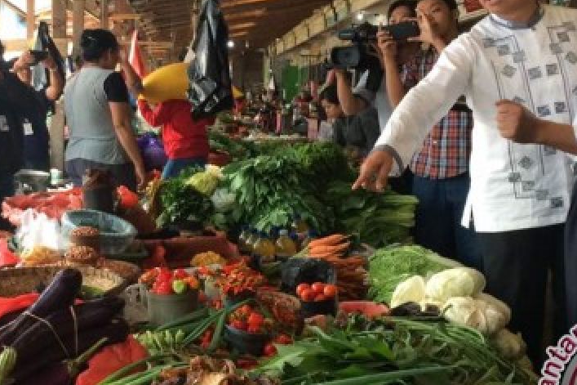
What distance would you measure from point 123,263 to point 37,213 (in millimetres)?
891

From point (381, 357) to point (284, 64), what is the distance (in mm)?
29849

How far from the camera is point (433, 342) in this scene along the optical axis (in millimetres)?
2246

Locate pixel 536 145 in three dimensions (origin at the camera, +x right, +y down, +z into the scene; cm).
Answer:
(101, -19, 296)

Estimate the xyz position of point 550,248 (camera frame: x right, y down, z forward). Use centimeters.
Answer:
(109, 23, 304)

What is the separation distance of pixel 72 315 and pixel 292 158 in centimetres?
312

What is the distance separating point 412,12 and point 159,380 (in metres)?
4.30

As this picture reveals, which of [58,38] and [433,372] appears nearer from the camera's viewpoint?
[433,372]

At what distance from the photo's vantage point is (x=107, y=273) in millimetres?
2644

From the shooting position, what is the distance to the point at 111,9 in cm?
1479

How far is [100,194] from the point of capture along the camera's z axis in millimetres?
3608

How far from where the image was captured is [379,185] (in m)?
2.64

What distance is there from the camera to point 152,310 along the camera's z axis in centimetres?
236

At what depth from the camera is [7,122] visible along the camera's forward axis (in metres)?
5.20

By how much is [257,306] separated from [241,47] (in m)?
34.6

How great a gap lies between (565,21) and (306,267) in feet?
4.94

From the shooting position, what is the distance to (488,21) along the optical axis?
3099mm

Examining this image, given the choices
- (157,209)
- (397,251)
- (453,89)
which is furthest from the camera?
(157,209)

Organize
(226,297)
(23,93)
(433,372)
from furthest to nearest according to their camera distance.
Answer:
1. (23,93)
2. (226,297)
3. (433,372)

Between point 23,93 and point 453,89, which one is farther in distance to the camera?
point 23,93

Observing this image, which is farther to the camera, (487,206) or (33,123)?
(33,123)

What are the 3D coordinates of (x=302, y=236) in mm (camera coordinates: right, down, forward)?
(80, 263, 4266)

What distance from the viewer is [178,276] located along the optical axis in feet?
7.86
